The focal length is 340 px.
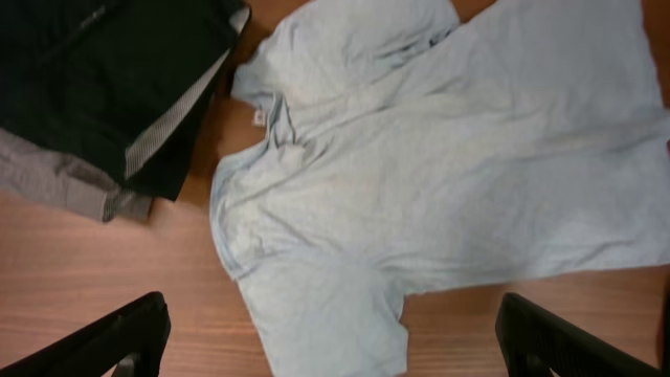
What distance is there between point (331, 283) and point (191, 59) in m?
0.296

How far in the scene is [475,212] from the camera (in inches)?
17.98

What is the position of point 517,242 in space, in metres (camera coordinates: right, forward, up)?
(0.248, 0.461, -0.072)

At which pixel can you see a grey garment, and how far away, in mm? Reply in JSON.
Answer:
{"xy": [63, 179], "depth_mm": 323}

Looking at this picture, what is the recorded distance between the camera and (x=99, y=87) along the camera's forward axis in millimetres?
303

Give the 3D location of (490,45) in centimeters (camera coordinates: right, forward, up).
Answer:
(22.6, 49.1, 20.9)

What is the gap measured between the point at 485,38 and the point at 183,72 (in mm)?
414

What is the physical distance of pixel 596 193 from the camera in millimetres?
487

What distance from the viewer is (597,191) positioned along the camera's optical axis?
0.488 metres

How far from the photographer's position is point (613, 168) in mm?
497

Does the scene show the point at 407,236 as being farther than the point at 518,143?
No

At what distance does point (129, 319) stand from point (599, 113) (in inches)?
24.79

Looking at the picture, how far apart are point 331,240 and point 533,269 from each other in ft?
0.921

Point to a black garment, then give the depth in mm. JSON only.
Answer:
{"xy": [105, 85], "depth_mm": 307}

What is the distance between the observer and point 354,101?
450mm

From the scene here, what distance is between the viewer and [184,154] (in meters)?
0.359

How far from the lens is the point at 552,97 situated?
0.495m

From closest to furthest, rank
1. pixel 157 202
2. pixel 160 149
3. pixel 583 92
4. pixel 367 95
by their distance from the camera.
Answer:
pixel 160 149, pixel 157 202, pixel 367 95, pixel 583 92
